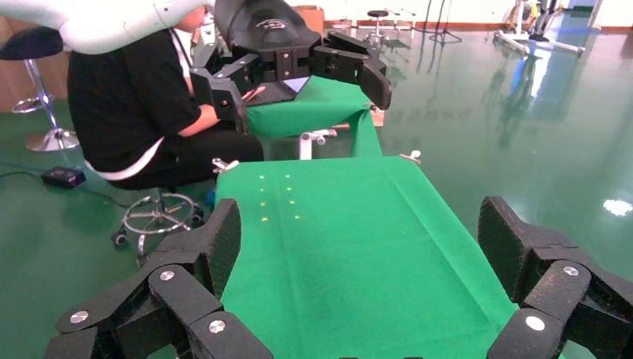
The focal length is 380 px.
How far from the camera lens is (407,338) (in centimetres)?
59.4

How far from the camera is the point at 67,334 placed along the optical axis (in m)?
0.084

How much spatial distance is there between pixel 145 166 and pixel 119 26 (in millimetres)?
779

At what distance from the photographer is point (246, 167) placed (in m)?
1.061

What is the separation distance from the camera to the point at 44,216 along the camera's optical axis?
1601 millimetres

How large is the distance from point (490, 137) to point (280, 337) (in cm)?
205.6

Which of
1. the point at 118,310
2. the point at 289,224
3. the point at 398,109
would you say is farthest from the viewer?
the point at 398,109

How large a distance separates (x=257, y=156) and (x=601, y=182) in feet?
5.657

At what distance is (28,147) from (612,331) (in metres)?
2.594

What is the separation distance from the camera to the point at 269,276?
2.320 ft

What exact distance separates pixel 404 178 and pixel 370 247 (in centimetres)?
29.0

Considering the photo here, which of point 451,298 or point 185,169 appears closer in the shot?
point 451,298

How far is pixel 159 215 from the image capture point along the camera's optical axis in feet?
4.907

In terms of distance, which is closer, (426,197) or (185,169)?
(426,197)

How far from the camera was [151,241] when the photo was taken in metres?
1.443

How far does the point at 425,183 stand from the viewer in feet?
3.175

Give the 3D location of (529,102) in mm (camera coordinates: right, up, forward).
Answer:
(1558, 561, 2695)

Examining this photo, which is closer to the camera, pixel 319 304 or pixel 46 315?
pixel 319 304

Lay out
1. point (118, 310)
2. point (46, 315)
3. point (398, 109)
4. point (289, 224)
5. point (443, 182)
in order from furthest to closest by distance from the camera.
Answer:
point (398, 109)
point (443, 182)
point (46, 315)
point (289, 224)
point (118, 310)

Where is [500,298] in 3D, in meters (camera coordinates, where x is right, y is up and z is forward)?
(0.327, -0.211, 0.654)

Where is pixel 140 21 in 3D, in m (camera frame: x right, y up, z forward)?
(-0.222, 0.200, 0.496)

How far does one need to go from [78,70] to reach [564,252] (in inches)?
49.64

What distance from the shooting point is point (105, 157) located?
117.4 cm
